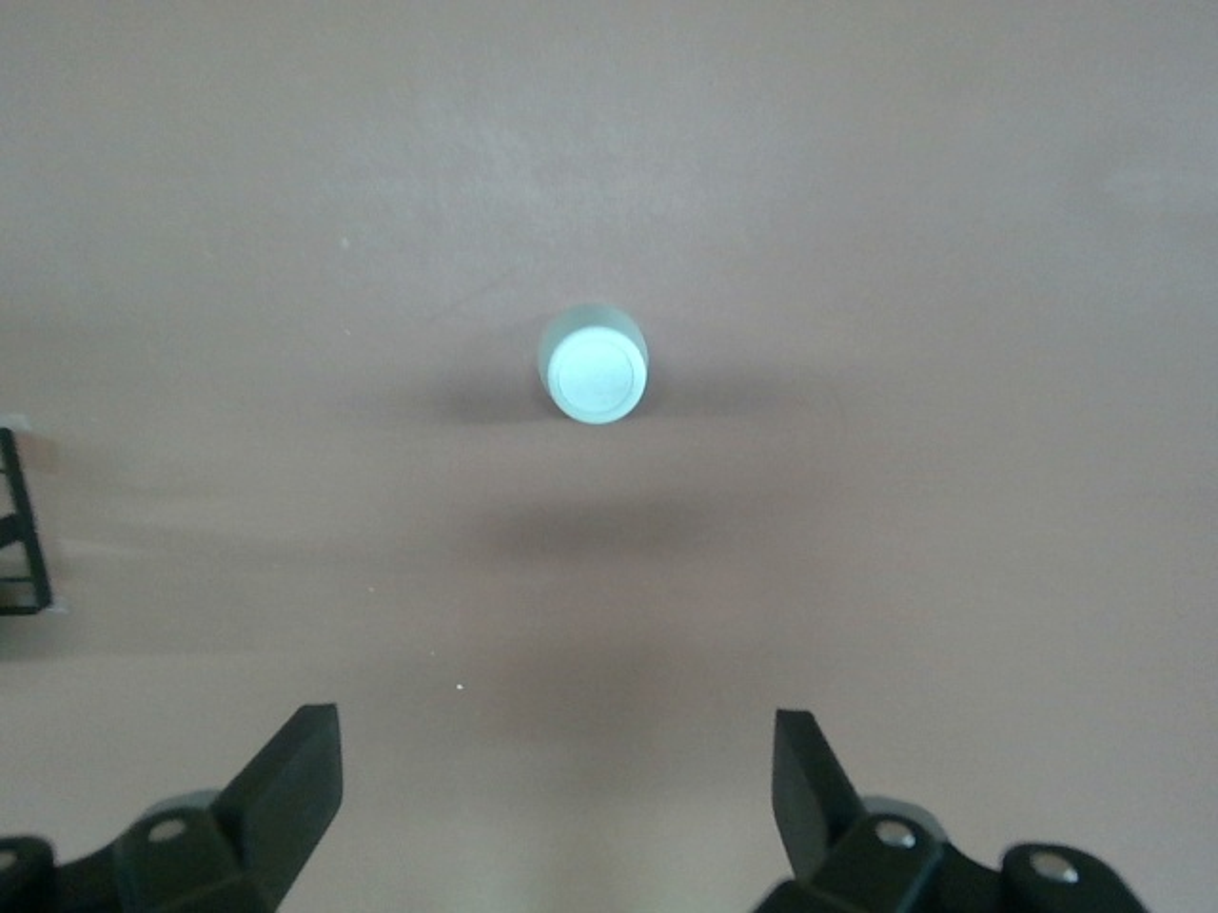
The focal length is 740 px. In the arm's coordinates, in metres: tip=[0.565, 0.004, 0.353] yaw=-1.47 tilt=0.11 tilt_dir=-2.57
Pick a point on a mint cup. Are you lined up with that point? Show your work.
Mint cup: pixel (594, 368)
Where the gripper would land: (567, 436)
Error right in the picture ≈ 0.017 m
Error up in the picture ≈ 0.055 m
Picture right, in the arm's axes = (cos(yaw), sin(yaw)) = (cos(-1.47), sin(-1.47)) = (0.101, -0.995)
Picture up, in the arm's axes = (-sin(yaw), cos(yaw)) = (0.995, 0.101)
Move = error right * picture right + error up * picture up = 0.017 * (0.101, -0.995) + 0.055 * (0.995, 0.101) = (0.056, -0.011) m
New position = tip + move = (0.565, 0.004) + (0.056, -0.011) = (0.621, -0.007) m
Length of the move = sqrt(0.056^2 + (-0.011)^2) = 0.057 m
Lined up (within 0.02 m)? 0.057 >= 0.02, so no
